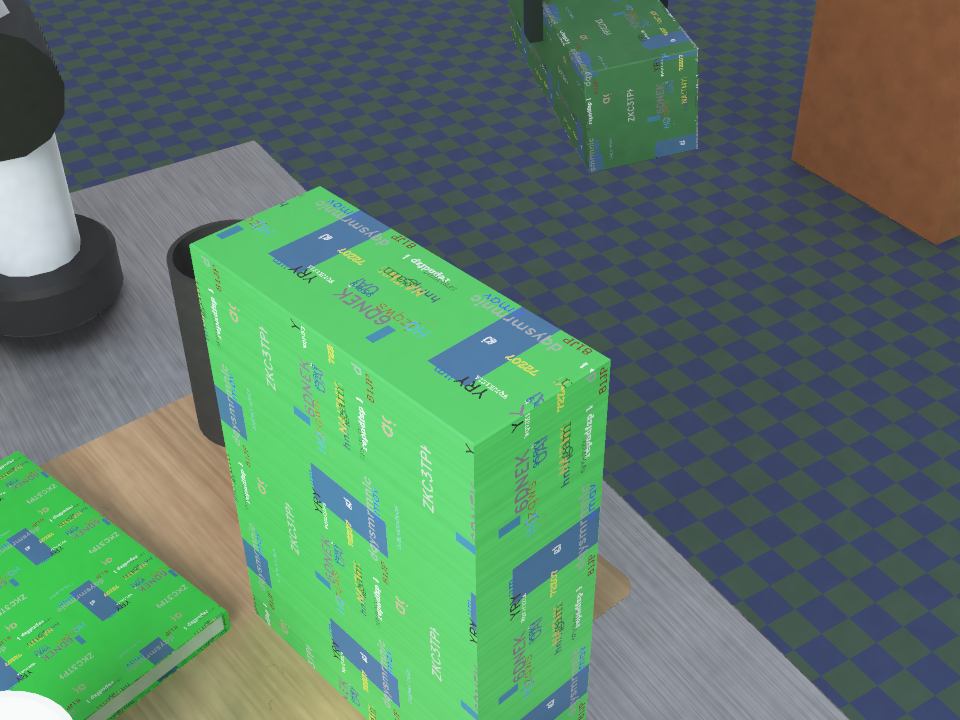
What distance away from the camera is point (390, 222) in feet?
8.499

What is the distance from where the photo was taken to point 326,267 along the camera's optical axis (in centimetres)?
47.9

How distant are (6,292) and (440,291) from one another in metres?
0.431

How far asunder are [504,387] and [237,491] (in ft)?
0.653

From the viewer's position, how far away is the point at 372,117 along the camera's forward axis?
2.956 meters

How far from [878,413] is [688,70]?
1411 millimetres

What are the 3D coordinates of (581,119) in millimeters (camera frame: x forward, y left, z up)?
(846, -68, 161)

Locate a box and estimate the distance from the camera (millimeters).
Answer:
(406, 466), 440 millimeters

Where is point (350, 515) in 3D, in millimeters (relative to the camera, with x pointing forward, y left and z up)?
(493, 51, -61)

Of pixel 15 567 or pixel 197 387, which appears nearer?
pixel 15 567

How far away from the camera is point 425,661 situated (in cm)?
50.1

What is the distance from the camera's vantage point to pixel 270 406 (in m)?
0.504

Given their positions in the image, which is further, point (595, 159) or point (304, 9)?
point (304, 9)

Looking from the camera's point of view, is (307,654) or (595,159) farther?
(595,159)

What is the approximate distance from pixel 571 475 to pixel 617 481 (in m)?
1.547

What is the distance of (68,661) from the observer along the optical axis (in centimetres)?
58.9

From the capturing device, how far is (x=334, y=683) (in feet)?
1.932

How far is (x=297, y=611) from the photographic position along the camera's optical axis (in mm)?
584
